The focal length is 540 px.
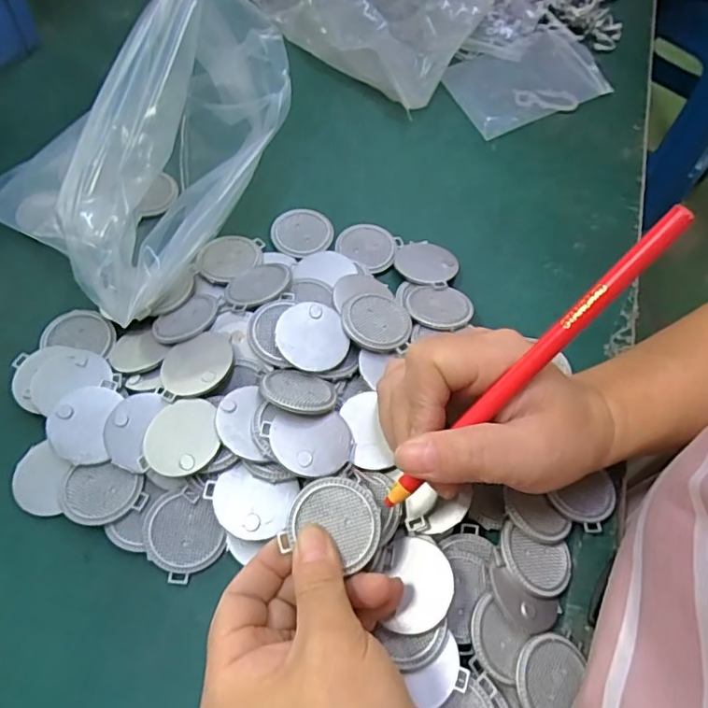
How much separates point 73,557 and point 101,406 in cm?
7.4

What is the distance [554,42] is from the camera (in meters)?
0.458

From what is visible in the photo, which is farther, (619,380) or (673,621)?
(619,380)

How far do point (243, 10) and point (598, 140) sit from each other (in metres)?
0.284

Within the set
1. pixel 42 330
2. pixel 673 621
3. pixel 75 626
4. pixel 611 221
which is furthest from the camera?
pixel 611 221

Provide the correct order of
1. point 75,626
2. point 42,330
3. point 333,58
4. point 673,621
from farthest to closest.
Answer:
point 333,58, point 42,330, point 75,626, point 673,621

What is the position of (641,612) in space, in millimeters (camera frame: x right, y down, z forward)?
(107, 96, 202)

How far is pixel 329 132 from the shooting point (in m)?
0.415

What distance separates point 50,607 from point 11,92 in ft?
1.237

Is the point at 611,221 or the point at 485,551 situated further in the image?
the point at 611,221

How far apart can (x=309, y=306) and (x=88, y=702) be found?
0.214m

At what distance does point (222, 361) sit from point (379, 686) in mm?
171

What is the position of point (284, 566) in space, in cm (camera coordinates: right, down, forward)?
(-3.0, 9.2, 23.4)

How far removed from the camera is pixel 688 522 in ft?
0.649

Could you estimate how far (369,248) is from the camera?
1.179 feet

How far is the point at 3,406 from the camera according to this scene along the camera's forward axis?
0.298m

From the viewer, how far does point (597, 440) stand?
0.766 ft

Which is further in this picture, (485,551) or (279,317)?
(279,317)

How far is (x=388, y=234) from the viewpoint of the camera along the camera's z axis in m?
0.366

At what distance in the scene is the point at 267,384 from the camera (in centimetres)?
27.7

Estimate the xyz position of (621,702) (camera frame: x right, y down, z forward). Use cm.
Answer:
(9.2, 11.9, 18.5)

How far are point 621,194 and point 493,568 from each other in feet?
0.950

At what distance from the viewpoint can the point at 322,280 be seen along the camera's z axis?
328mm
